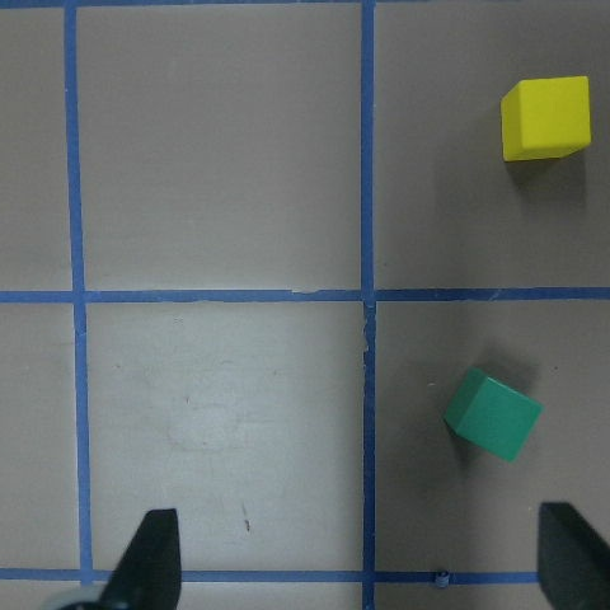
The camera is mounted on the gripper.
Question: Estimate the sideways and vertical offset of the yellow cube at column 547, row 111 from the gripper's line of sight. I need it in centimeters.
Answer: 15.7 cm to the right, 16.7 cm up

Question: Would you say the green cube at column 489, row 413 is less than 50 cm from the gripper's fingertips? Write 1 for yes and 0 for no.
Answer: 1

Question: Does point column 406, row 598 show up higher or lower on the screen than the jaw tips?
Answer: lower

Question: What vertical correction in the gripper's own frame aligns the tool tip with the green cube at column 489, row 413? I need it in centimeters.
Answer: 5.2 cm down

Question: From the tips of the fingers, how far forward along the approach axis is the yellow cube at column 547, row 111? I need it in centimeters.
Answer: 28.4 cm

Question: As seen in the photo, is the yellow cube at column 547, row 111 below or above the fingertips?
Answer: above

